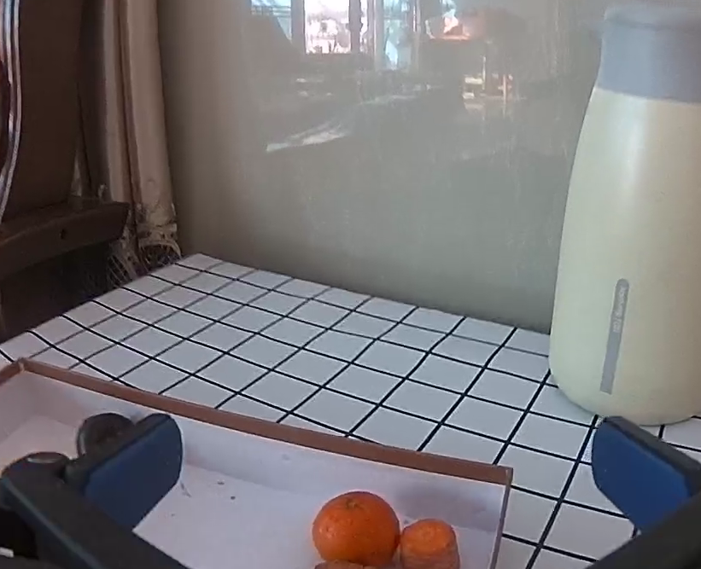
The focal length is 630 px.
What distance is the black grid seen at (318,341) from the camera at (meters)? 0.530 meters.
Range to the round orange tangerine seen at (354,528) (meters)? 0.285 meters.
Which sits further from the lens, pixel (541,467) or pixel (99,302)? Pixel (99,302).
Next: pixel (473,342) or pixel (640,397), which is closer to the camera? Pixel (640,397).
Give me the range from the camera to pixel (538,407). Measure in meters. 0.431 meters.
Pixel (99,302) to pixel (300,461), how far (meters)? 0.358 meters.
At what distance from the camera does pixel (292,339) appear (meters)? 0.536 meters.
